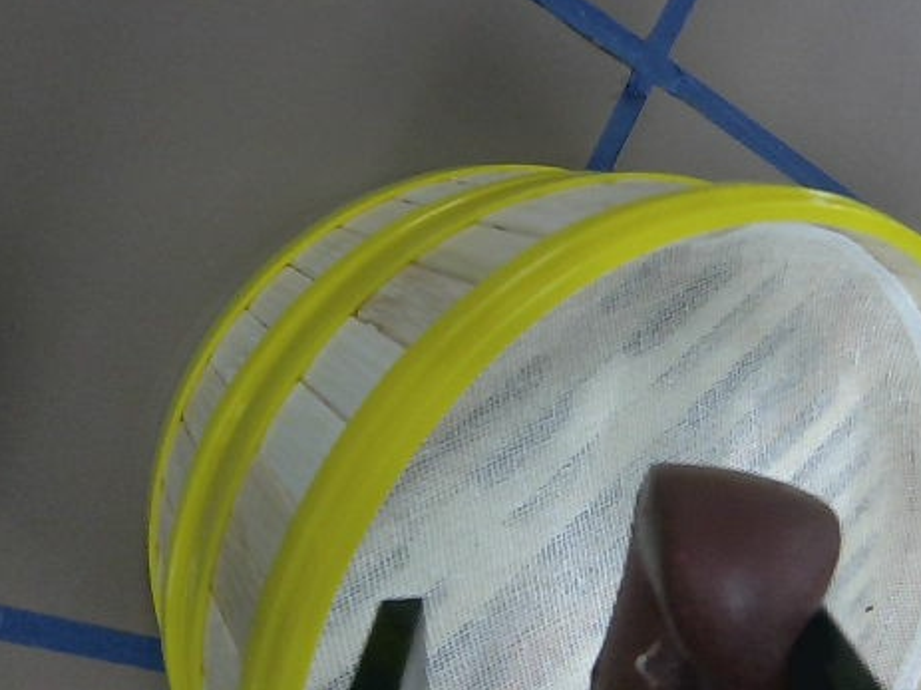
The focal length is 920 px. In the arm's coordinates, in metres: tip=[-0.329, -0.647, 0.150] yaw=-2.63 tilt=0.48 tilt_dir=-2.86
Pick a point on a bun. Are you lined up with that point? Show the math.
Bun: at (731, 619)
Going straight down, the gripper lands at: (597, 643)
Gap right in the picture ≈ 0.008 m
Gap up in the picture ≈ 0.015 m
Picture right, in the arm's axes = (cos(yaw), sin(yaw)) = (cos(-2.63), sin(-2.63)) = (-0.872, -0.490)
Picture up, in the arm's axes = (-sin(yaw), cos(yaw)) = (0.490, -0.872)
Move = gap right · picture right + gap up · picture up = 0.008 · (-0.872, -0.490) + 0.015 · (0.490, -0.872) = (0.000, -0.017) m
Target = tip + move = (-0.329, -0.647) + (0.000, -0.017) = (-0.329, -0.664) m
Distance to move = √(0.000² + (-0.017)²) = 0.017 m
Lined up (within 0.02 m)? 0.017 < 0.02, so yes
